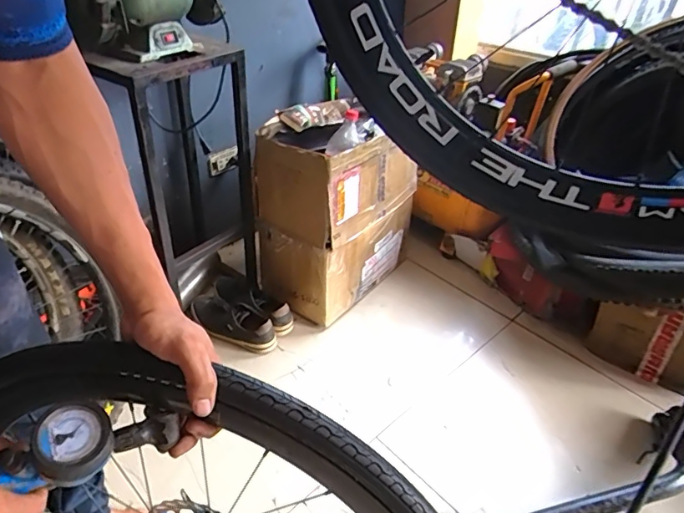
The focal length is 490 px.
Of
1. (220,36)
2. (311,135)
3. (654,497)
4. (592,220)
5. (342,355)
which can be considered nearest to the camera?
(592,220)

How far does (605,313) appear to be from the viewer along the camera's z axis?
129.3cm

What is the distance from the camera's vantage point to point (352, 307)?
1468 millimetres

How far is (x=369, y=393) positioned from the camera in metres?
1.24

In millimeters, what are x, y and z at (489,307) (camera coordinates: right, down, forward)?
(432, 150, 1496)

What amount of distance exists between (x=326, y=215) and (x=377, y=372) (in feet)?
1.39

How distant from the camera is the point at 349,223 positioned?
1242 millimetres

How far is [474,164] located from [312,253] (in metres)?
0.77

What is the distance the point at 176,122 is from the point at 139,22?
36.5cm

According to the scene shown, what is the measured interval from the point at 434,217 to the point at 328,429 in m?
1.26

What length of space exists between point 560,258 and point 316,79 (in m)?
0.88

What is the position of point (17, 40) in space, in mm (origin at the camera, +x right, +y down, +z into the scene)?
(-225, -150, 318)

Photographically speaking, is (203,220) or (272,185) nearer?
(272,185)

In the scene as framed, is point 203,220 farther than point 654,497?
Yes

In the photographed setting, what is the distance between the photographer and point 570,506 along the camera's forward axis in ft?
3.03

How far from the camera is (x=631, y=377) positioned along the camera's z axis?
4.283ft

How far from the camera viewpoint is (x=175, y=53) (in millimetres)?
992

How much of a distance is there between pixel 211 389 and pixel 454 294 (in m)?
1.24

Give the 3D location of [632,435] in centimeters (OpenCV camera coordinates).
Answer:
(64.9, 40.4, 116.9)

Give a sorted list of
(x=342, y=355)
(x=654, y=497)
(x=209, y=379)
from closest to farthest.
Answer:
1. (x=209, y=379)
2. (x=654, y=497)
3. (x=342, y=355)

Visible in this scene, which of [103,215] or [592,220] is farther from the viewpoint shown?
[592,220]

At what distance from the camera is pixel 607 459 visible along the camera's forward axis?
112.4cm

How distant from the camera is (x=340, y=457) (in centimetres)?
42.0
